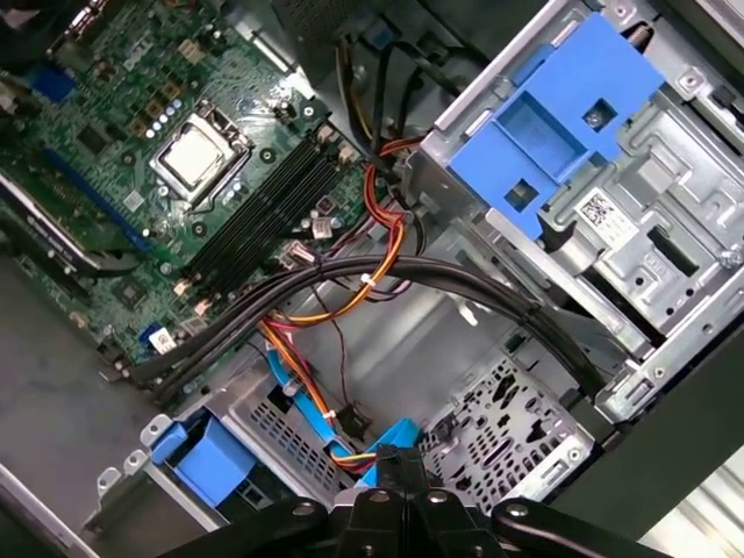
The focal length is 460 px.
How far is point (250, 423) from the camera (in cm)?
22.9
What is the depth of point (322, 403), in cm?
28.9
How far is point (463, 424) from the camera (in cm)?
30.8
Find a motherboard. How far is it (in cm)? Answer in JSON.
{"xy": [169, 167], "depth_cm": 33.7}
